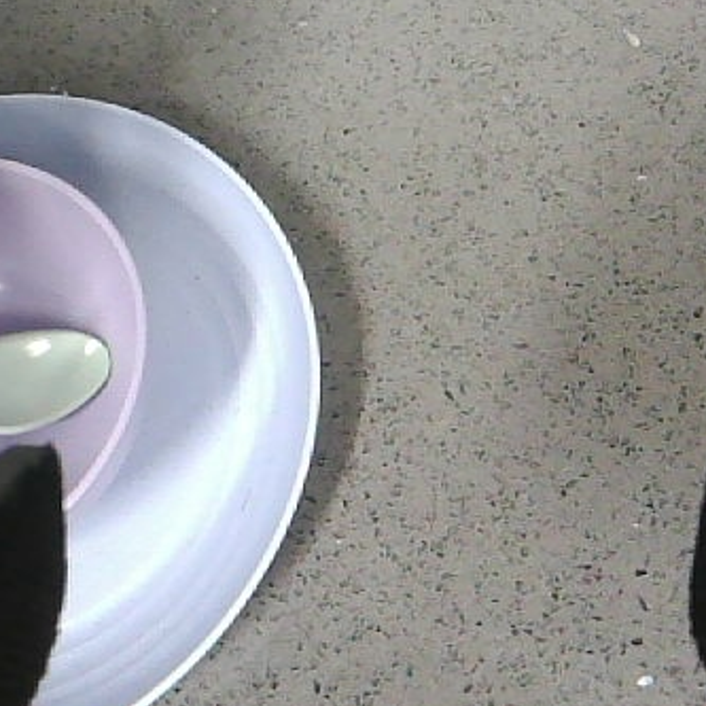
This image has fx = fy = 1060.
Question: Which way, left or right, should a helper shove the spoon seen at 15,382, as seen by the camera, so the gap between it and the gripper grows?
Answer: left

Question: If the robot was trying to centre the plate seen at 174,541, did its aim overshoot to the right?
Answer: yes

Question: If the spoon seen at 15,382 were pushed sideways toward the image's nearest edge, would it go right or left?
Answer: left

